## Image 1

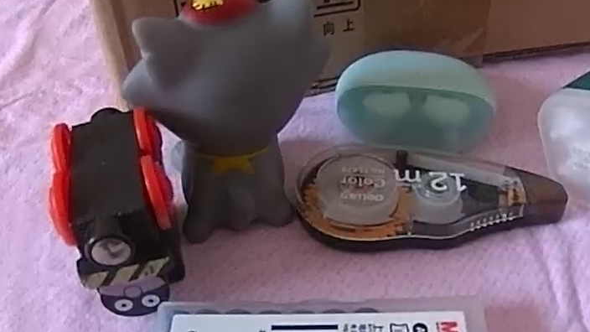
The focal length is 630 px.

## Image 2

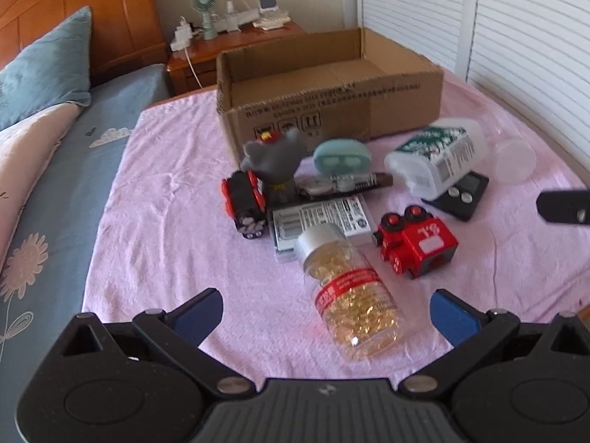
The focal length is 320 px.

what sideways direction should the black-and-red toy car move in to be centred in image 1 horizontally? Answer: Right.
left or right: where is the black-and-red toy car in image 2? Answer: Right.
